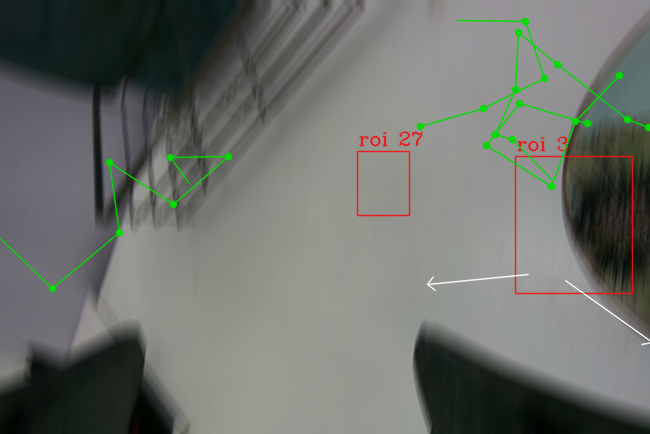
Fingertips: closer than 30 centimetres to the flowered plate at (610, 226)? Yes
